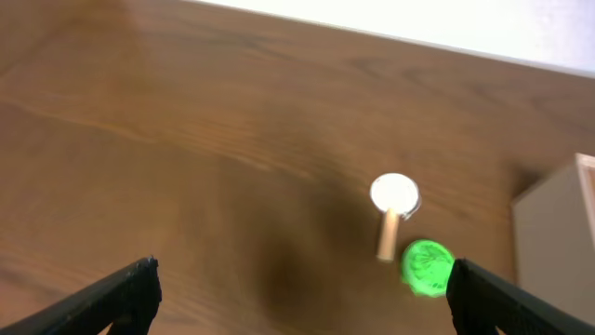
forward distance from fingertips along the tool axis to the wooden handle - 17cm
fingertips to the round green ridged toy along approach axis - 16cm
the round green ridged toy left/right from fingers - 13cm to the right
required lateral move for the wooden handle - right
